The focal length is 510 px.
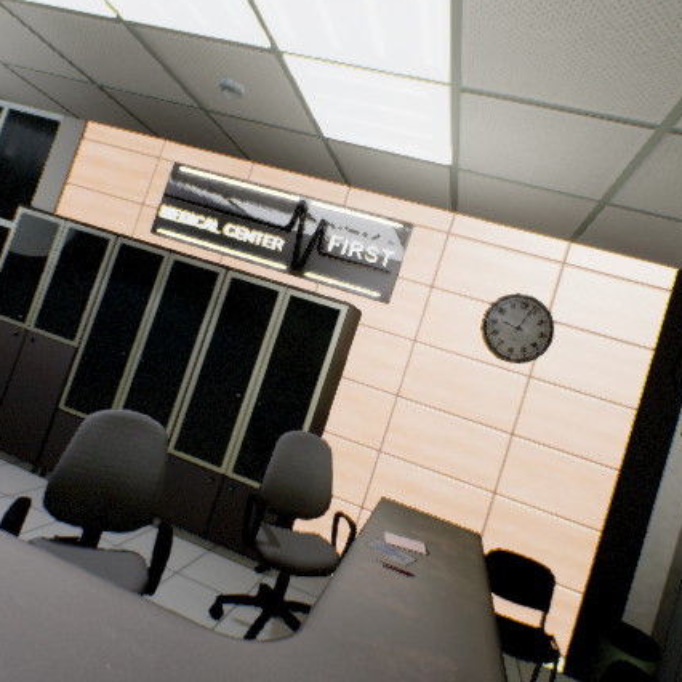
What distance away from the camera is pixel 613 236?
12.4 feet

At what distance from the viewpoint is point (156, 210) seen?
5127 millimetres

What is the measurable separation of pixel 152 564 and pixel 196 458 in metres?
1.72

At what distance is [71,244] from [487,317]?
12.3ft

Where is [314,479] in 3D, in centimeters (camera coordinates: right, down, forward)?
(-18, 96, 362)

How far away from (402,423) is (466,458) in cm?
60

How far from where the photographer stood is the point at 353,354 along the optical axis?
458cm

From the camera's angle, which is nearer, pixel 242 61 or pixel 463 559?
pixel 242 61

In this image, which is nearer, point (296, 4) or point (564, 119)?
point (296, 4)

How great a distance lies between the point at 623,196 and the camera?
3092mm

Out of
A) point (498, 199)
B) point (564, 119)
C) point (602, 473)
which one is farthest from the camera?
point (602, 473)

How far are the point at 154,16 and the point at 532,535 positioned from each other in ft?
14.6

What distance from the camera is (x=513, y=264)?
434cm

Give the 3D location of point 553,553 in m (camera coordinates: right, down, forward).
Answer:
(1.70, 1.69, 4.10)

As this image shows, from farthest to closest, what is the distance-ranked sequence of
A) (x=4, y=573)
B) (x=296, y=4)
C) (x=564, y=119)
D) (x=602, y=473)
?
(x=602, y=473) → (x=564, y=119) → (x=296, y=4) → (x=4, y=573)

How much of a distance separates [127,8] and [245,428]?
291 cm

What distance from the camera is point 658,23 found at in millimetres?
1733

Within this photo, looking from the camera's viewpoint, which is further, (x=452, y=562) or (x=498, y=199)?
(x=498, y=199)

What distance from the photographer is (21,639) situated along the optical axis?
154 cm

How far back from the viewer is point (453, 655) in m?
2.19

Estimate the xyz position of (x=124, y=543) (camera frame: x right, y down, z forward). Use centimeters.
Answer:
(-159, 148, 388)

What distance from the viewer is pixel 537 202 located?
3.62 m

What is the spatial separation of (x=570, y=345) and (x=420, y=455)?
1557 millimetres
